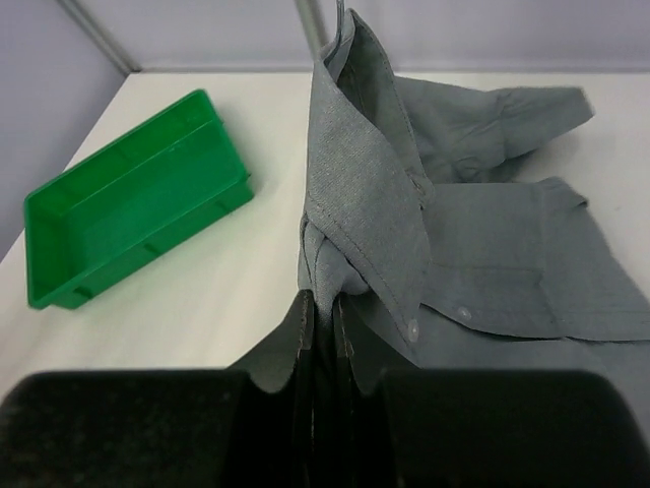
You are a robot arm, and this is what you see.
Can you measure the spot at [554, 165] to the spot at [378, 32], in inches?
13.3 in.
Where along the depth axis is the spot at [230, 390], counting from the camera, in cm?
3.9 cm.
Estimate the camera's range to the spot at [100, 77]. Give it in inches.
34.0 in.
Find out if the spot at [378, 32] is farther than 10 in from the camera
Yes.
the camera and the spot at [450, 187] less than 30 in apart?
Yes.
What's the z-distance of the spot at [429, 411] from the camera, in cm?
3.3 cm.
